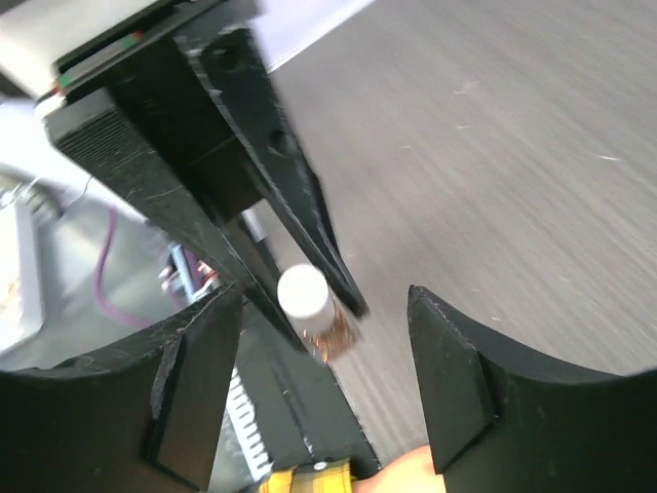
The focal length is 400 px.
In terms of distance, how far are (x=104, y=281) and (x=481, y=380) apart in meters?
0.637

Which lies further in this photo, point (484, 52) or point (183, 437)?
point (484, 52)

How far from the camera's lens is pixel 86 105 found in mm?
116

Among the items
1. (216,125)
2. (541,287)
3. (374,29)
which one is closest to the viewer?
(216,125)

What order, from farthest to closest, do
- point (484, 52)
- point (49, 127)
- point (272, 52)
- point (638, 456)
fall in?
point (272, 52) → point (484, 52) → point (49, 127) → point (638, 456)

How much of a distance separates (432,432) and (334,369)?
0.335m

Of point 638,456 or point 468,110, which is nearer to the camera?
point 638,456

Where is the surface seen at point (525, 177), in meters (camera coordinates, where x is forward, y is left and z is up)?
(0.447, -0.218, 0.077)

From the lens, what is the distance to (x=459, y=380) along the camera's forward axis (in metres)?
0.089

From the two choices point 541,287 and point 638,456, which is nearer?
point 638,456

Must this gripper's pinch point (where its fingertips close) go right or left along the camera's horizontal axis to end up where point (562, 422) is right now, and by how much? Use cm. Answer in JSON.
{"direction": "right", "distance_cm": 3.3}

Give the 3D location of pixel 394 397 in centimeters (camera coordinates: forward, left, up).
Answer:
(40.5, -6.5, -15.3)

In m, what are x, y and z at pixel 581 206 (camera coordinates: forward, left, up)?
(0.416, -0.263, 0.041)

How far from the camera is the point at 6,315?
1.840 feet

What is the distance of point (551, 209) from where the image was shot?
42.5 cm

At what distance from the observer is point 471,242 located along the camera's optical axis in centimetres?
43.9

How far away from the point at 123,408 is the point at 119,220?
0.645m

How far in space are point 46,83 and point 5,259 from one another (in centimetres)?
64.9

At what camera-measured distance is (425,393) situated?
0.396 feet

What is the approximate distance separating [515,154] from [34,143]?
0.494 m

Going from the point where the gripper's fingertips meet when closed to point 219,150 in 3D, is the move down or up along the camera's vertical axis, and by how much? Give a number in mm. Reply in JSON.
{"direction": "up", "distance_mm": 57}

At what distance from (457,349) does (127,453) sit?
0.068m

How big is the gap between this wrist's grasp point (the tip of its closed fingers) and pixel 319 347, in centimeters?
2.2

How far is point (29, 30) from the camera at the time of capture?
11.4 cm

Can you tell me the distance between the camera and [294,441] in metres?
0.421

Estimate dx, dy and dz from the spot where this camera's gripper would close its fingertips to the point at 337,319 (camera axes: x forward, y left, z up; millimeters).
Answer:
(-1, -5, -9)

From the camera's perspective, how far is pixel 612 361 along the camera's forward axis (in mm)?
358
